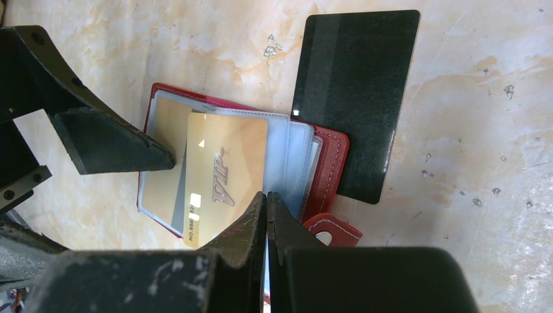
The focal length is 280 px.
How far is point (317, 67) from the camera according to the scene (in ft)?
0.463

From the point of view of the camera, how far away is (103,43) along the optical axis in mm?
257

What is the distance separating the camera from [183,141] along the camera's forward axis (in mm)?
187

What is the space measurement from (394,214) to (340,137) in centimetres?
4.2

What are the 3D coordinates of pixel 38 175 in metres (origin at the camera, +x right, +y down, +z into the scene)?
(-0.160, 0.011, 0.187)

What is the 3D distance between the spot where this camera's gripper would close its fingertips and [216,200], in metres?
0.038

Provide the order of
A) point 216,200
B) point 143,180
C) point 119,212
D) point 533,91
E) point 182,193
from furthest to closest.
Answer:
point 119,212 > point 143,180 > point 182,193 > point 216,200 > point 533,91

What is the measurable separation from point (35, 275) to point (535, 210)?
187 mm

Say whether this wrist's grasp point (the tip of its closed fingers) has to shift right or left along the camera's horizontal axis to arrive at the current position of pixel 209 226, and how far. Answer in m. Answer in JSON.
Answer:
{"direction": "left", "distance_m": 0.037}

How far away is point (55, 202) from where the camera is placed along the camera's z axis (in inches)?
13.41

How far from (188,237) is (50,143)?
0.280 metres

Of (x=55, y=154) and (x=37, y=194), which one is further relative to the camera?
(x=37, y=194)

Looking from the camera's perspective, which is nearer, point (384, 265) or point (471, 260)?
point (384, 265)

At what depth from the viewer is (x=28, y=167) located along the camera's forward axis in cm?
18.5

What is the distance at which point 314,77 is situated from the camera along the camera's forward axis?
0.143 metres

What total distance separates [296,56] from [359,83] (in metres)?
0.038

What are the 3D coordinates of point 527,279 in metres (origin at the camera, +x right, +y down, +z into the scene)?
(0.091, 0.044, 0.101)

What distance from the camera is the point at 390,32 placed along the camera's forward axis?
0.122 metres

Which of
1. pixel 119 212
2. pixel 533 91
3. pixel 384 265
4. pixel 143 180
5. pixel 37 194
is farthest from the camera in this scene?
pixel 37 194

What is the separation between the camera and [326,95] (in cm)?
14.0

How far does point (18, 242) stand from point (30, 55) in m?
0.126

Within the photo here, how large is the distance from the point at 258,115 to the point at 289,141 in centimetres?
2.3

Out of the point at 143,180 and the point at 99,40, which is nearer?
the point at 143,180

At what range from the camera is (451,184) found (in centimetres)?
11.3

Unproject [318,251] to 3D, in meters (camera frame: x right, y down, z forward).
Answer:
(0.005, 0.011, 0.034)

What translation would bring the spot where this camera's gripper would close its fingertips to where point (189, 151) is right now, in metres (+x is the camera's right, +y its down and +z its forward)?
(-0.050, -0.025, 0.025)

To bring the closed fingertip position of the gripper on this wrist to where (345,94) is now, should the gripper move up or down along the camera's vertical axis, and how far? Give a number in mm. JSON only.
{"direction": "up", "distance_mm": 51}
